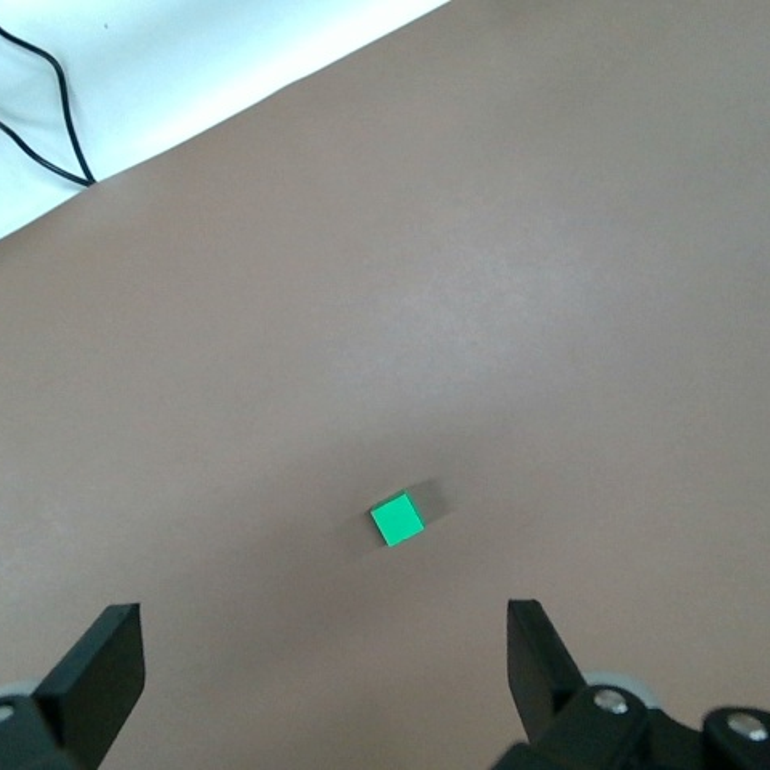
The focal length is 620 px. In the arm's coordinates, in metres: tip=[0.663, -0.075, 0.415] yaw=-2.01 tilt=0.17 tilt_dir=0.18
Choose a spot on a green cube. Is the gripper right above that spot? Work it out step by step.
Green cube: at (397, 517)
Going straight down, the gripper lands at: (394, 460)
Error right in the image ≈ 0.003 m
Error up in the image ≈ -0.046 m
Image right, in the arm's axes = (cos(yaw), sin(yaw)) = (cos(-2.01), sin(-2.01)) = (-0.425, -0.905)
Image up, in the arm's axes = (-sin(yaw), cos(yaw)) = (0.905, -0.425)
Move = error right × image right + error up × image up = 0.003 × (-0.425, -0.905) + (-0.046) × (0.905, -0.425) = (-0.043, 0.017) m
Goal = tip + move = (0.663, -0.075) + (-0.043, 0.017) = (0.620, -0.058) m
Distance to move = √((-0.043)² + 0.017²) = 0.046 m
Lined up (within 0.02 m)? 0.046 ≥ 0.02, so no
